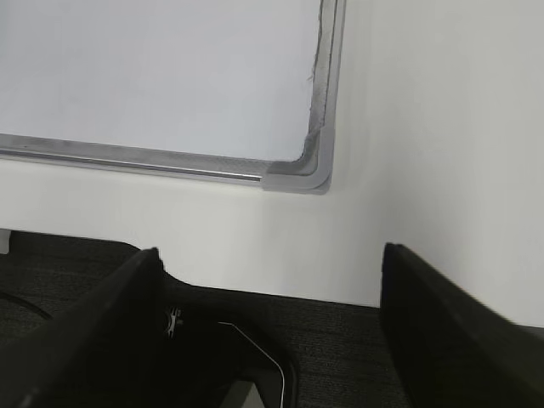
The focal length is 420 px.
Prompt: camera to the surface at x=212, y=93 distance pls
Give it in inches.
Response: 12.2 in

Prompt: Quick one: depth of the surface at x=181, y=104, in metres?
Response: 0.311 m

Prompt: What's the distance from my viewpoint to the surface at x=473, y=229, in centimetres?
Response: 27.6 cm

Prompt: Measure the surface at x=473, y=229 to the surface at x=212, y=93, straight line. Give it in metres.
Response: 0.205 m

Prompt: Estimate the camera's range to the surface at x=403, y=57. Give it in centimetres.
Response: 30.9 cm

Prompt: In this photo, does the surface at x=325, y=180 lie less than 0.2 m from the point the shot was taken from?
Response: nope

